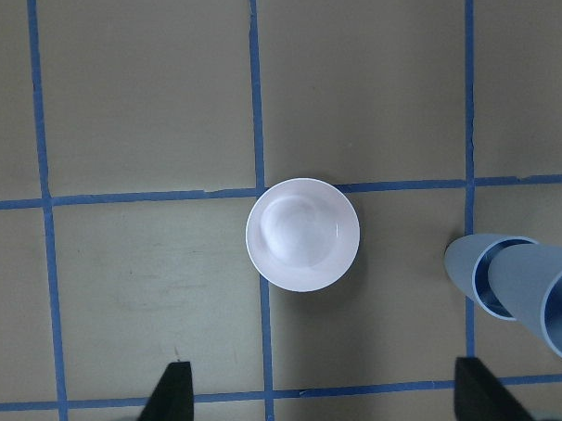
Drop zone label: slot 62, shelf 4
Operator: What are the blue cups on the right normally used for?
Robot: They are normally used for holding drinks.
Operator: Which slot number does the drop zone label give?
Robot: Slot 62
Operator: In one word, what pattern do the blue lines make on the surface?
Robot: Grid
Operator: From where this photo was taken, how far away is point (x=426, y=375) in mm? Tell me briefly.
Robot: Point (x=426, y=375) sits 519 mm from the camera.
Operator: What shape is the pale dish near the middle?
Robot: The pale dish is round.
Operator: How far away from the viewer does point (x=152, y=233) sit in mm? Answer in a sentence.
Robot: In this image, the depth of point (x=152, y=233) is roughly 501 mm.
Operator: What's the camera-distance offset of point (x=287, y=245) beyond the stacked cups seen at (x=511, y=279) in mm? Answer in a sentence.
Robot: Along the optical axis, point (x=287, y=245) is offset behind the stacked cups seen at (x=511, y=279) by 133 mm.
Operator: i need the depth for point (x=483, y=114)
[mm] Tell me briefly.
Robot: The depth at point (x=483, y=114) is 490 mm.
